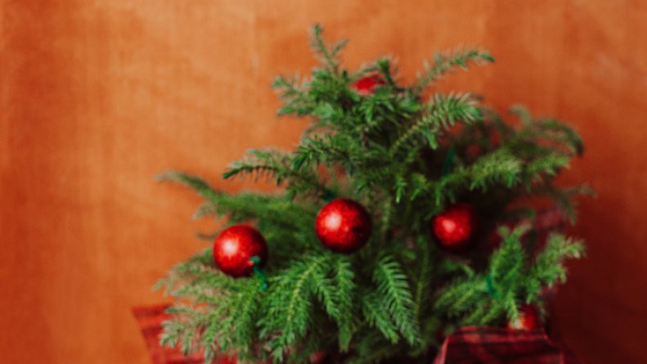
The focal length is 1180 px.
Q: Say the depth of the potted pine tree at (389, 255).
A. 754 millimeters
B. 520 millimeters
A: A
